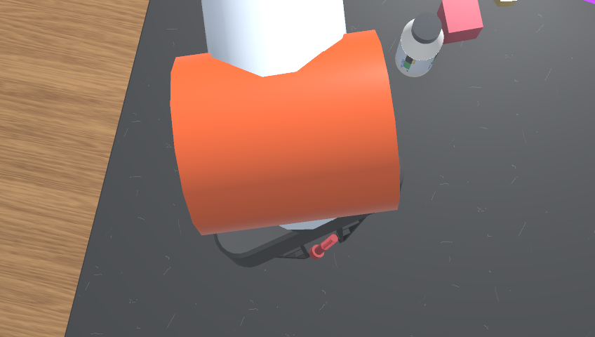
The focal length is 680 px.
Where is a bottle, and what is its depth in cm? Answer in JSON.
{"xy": [419, 45], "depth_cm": 72.7}
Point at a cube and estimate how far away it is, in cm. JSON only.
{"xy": [459, 20], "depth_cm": 78.6}
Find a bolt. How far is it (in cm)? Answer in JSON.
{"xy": [322, 247], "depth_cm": 60.9}
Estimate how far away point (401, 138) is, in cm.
81.0
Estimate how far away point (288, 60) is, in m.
0.29
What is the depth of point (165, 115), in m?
0.83
